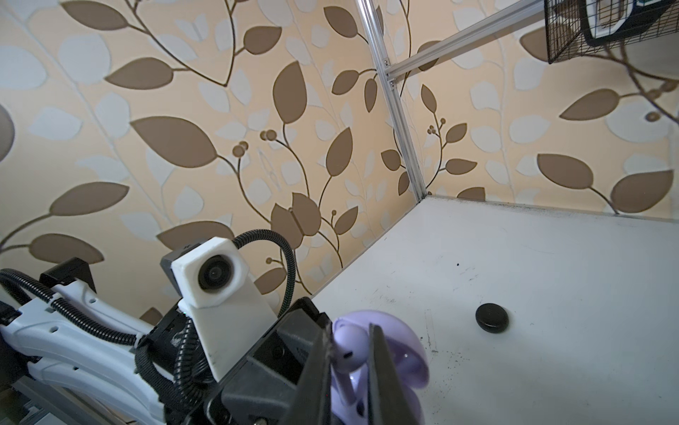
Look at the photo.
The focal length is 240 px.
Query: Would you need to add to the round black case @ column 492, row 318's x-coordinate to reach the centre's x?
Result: No.
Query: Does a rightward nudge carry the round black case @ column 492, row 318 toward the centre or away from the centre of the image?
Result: Away from the centre.
